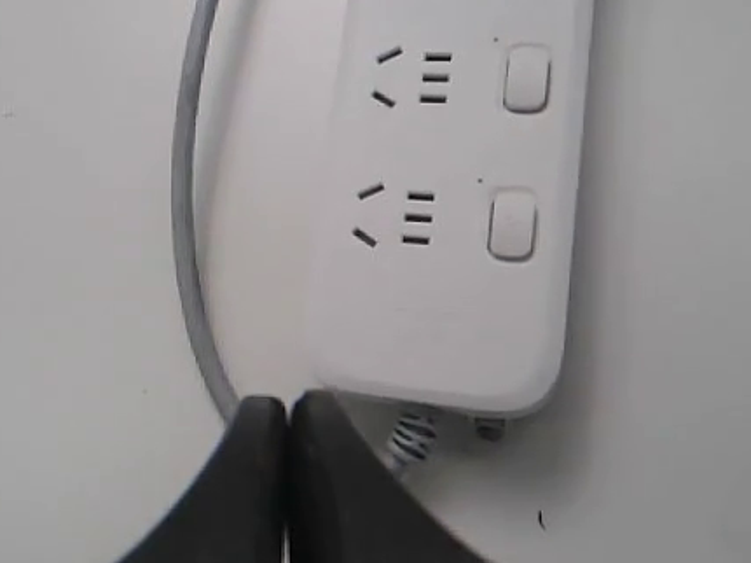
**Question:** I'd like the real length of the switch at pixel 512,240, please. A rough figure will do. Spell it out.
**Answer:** two centimetres

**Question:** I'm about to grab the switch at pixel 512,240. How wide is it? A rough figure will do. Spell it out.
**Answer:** one centimetre

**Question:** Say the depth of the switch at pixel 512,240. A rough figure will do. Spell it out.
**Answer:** twenty-three centimetres

